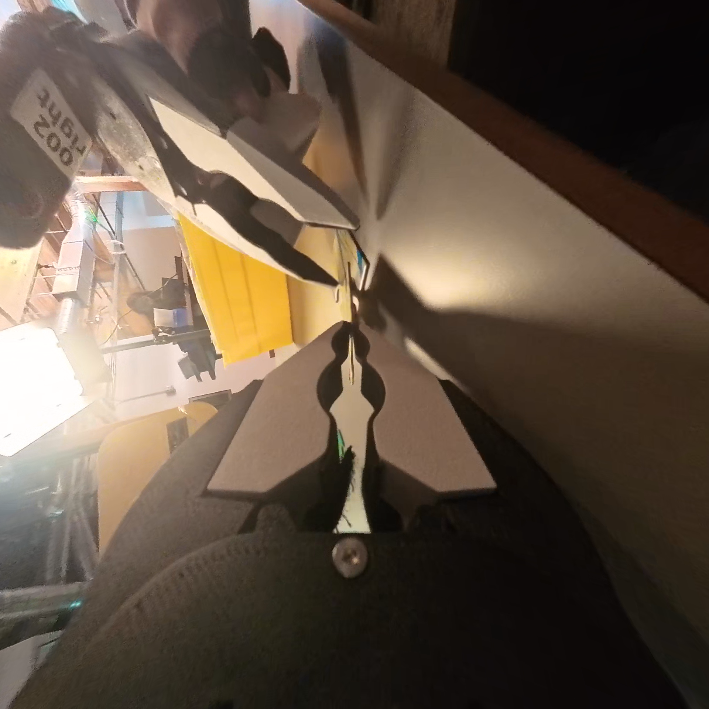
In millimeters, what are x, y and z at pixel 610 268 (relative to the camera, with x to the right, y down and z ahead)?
(50, -17, 58)

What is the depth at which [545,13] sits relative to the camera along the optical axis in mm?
103

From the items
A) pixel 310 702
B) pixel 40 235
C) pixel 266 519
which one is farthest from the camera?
pixel 40 235

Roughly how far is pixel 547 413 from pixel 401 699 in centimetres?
6.6

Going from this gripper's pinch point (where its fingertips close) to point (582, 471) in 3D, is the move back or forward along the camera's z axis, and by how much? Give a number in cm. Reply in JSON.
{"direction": "back", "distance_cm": 8.0}

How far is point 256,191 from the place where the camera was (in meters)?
0.142

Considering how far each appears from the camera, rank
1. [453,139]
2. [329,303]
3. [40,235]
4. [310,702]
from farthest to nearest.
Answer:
1. [329,303]
2. [40,235]
3. [453,139]
4. [310,702]

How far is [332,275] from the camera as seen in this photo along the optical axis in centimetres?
21.3

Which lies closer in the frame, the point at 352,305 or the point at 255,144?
the point at 255,144

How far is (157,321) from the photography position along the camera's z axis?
2.186 m

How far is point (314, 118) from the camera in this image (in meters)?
0.149

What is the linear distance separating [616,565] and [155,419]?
69.2 cm

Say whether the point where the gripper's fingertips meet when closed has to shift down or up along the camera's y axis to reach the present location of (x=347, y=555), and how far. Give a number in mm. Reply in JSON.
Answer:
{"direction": "down", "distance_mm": 50}

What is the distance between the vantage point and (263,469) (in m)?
0.069

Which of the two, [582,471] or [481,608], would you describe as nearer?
[481,608]

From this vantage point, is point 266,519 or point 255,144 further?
point 255,144

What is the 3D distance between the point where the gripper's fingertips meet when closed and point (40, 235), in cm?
16.8

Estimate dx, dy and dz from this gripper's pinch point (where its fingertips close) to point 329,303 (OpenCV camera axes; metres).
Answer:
(-0.020, -0.025, 0.084)

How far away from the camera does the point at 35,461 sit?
2.486m

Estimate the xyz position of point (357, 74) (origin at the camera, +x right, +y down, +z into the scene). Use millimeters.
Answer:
(1, -121, 129)

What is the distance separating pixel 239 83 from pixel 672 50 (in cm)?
17.0

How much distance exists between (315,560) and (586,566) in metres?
0.048

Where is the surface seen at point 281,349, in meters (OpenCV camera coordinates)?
(-0.157, -0.012, 0.643)

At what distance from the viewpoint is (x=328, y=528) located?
0.084m

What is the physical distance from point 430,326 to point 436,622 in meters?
0.091

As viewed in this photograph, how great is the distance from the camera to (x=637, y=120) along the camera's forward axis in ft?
0.391
